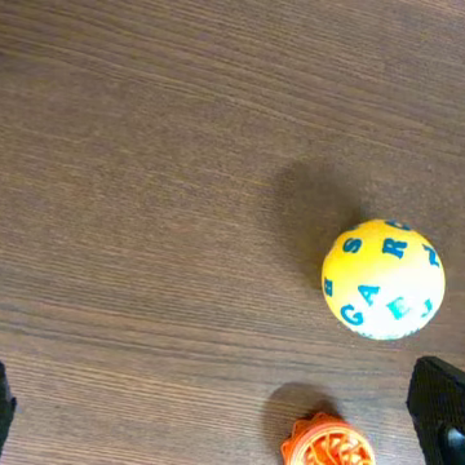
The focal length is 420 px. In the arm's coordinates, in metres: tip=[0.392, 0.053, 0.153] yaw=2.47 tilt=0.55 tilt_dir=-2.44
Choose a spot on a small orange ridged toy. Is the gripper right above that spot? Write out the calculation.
Small orange ridged toy: at (326, 443)
Where the gripper would land: (180, 310)
Error right in the image ≈ 0.084 m
Error up in the image ≈ -0.074 m
Image right, in the arm's axes = (cos(yaw), sin(yaw)) = (cos(2.47), sin(2.47)) = (-0.783, 0.622)
Image up, in the arm's axes = (-sin(yaw), cos(yaw)) = (-0.622, -0.783)
Move = error right × image right + error up × image up = 0.084 × (-0.783, 0.622) + (-0.074) × (-0.622, -0.783) = (-0.020, 0.110) m
New position = tip + move = (0.392, 0.053) + (-0.020, 0.110) = (0.372, 0.163) m
Length of the move = √((-0.020)² + 0.110²) = 0.112 m
Lined up (within 0.02 m)? 0.112 ≥ 0.02, so no
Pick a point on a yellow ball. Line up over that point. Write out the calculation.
Yellow ball: at (384, 275)
Where the gripper would land: (180, 310)
Error right in the image ≈ 0.099 m
Error up in the image ≈ 0.024 m
Image right, in the arm's axes = (cos(yaw), sin(yaw)) = (cos(2.47), sin(2.47)) = (-0.783, 0.622)
Image up, in the arm's axes = (-sin(yaw), cos(yaw)) = (-0.622, -0.783)
Move = error right × image right + error up × image up = 0.099 × (-0.783, 0.622) + 0.024 × (-0.622, -0.783) = (-0.092, 0.043) m
New position = tip + move = (0.392, 0.053) + (-0.092, 0.043) = (0.300, 0.096) m
Length of the move = √((-0.092)² + 0.043²) = 0.102 m
Lined up before the move (within 0.02 m)? 0.102 ≥ 0.02, so no
